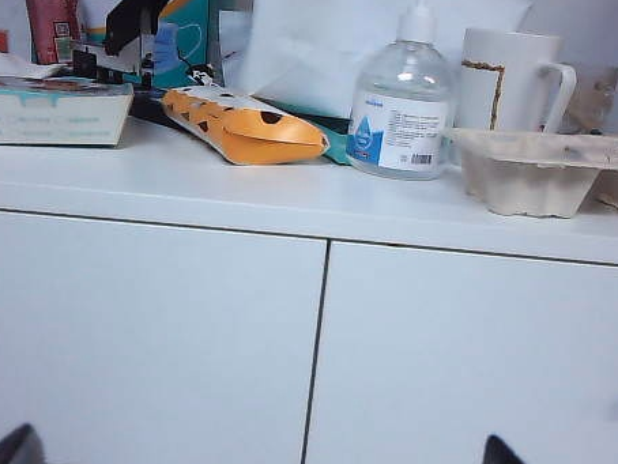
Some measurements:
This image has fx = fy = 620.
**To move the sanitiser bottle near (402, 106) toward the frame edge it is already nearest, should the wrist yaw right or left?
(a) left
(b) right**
(a) left

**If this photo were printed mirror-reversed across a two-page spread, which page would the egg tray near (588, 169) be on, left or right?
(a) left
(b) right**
(a) left

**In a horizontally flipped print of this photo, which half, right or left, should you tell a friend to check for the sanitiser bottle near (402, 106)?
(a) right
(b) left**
(b) left

